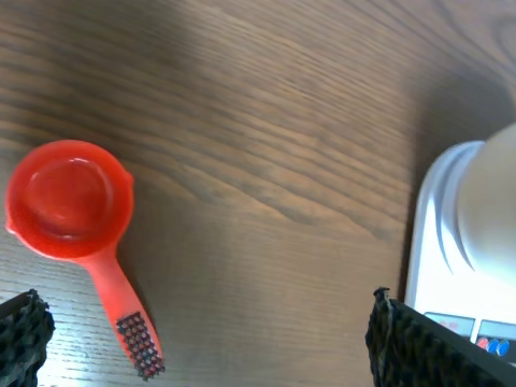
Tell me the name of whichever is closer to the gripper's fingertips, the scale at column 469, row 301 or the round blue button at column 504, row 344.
the scale

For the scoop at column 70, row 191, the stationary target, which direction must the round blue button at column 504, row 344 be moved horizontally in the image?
left

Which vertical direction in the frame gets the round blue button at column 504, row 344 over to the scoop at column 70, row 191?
up

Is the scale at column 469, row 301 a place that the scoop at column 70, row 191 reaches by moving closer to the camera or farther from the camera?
farther

